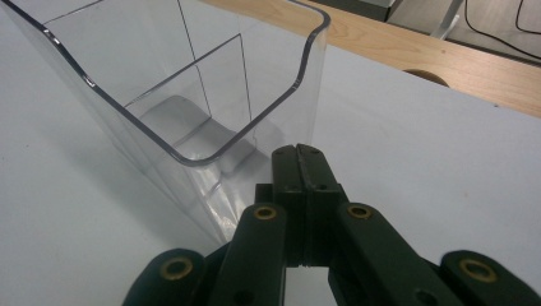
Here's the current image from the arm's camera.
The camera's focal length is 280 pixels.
The distance between the lens and the point at (526, 47) is 48.2 in.
The offset in depth of the point at (394, 117) relative to the point at (422, 191) is 1.4 in.
From where the picture was taken, the point at (369, 111) is about 7.8 in away.
From the lens, the point at (466, 185) is about 6.3 in away.
